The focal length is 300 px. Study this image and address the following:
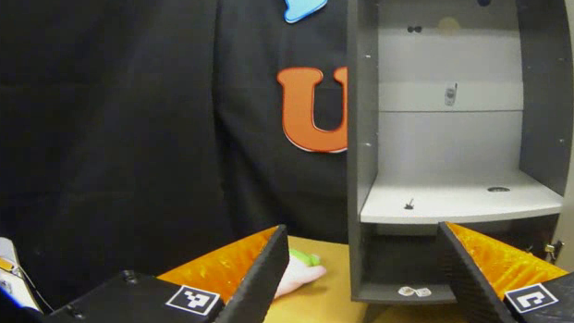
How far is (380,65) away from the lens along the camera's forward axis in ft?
1.799

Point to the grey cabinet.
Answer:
(361,86)

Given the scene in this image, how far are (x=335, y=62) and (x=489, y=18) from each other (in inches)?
17.56

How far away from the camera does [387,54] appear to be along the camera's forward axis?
53.7 centimetres

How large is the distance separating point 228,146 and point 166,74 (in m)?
0.330

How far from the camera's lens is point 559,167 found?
30.4 centimetres

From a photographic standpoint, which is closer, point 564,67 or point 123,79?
point 564,67

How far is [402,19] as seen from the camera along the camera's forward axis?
50.8cm

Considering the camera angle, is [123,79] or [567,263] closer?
[567,263]

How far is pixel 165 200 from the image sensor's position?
895 millimetres

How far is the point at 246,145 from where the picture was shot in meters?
0.943

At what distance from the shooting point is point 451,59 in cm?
48.9

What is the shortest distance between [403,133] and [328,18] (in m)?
0.485

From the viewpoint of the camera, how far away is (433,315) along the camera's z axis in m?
0.490

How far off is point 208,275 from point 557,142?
480 millimetres

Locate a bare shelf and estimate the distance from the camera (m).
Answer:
(458, 199), 0.394 m

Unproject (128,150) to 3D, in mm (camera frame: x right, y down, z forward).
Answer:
(-468, -8, 784)

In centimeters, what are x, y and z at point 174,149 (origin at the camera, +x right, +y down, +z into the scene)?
(-35.9, -2.5, 89.5)

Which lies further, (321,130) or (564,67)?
(321,130)
